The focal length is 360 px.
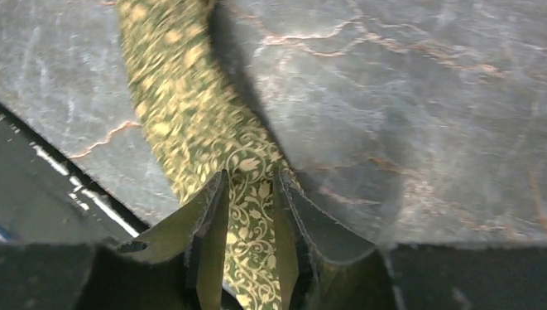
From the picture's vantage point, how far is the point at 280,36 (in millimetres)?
151

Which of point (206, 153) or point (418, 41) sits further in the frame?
point (206, 153)

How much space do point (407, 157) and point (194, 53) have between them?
0.099 m

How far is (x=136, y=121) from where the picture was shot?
0.574ft

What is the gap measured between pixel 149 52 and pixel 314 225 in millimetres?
117

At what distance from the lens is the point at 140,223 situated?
0.183 metres

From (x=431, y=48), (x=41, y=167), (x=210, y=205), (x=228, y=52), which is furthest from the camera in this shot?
(x=41, y=167)

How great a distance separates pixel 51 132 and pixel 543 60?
0.227 meters

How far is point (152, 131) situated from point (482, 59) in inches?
5.52

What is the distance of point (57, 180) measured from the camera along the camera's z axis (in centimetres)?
19.2

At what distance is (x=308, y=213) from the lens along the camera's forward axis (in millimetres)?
99

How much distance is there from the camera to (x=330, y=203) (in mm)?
155

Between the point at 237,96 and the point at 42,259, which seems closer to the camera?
the point at 42,259

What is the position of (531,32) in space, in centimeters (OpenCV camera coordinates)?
(9.1, -4.3, 12.8)

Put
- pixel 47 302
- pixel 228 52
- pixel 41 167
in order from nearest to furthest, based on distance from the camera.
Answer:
1. pixel 47 302
2. pixel 228 52
3. pixel 41 167

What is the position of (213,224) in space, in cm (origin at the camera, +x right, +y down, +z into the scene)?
(-1.7, 1.9, 10.0)

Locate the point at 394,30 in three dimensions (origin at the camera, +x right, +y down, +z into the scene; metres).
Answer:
(0.047, -0.049, 0.140)

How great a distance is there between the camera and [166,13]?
0.513 ft

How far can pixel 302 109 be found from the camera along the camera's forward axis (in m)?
0.153

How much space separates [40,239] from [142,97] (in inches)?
4.35

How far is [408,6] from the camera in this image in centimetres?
13.7

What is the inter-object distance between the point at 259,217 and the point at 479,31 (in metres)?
0.111

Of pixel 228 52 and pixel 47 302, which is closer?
pixel 47 302
